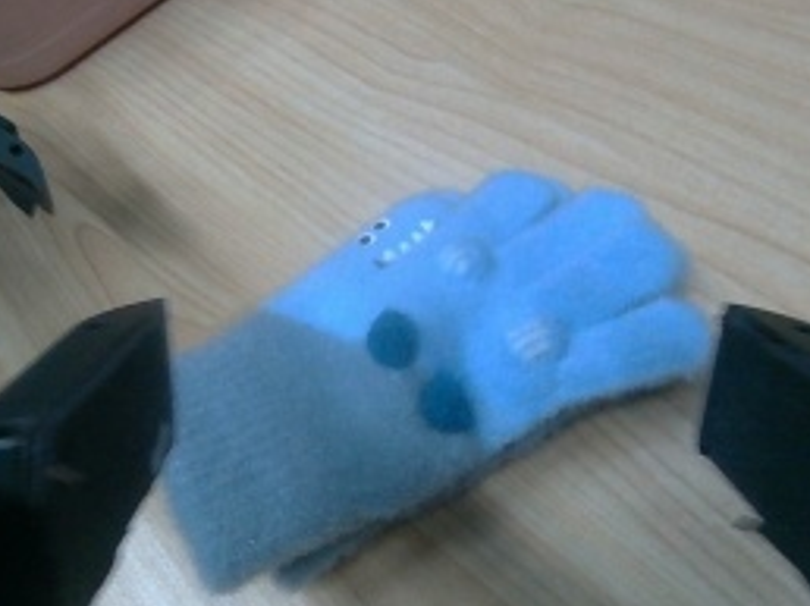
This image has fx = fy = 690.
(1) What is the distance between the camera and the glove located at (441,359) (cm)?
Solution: 15.9 cm, roughly.
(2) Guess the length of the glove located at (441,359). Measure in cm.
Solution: About 13.0 cm.
